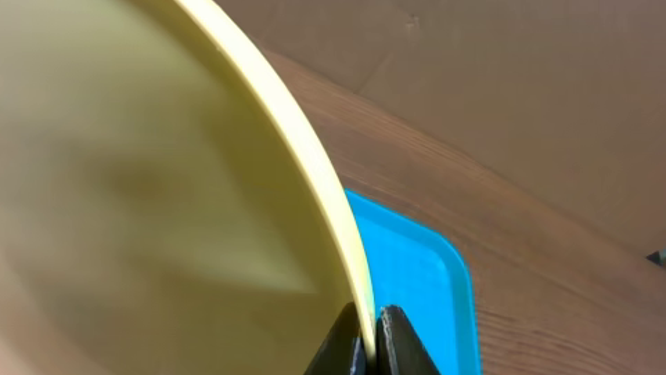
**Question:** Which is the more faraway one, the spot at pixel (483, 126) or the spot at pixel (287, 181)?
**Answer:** the spot at pixel (483, 126)

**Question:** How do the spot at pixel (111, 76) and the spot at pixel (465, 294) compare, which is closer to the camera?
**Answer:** the spot at pixel (111, 76)

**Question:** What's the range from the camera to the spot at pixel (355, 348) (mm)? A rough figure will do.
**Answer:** 74 millimeters

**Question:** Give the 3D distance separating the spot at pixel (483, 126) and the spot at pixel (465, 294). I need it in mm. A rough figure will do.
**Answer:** 271 millimeters

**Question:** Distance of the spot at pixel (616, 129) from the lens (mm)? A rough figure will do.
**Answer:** 612 millimeters

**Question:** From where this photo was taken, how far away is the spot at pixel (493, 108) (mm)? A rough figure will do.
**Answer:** 607 millimeters

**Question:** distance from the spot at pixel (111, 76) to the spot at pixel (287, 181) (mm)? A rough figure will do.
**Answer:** 58 millimeters

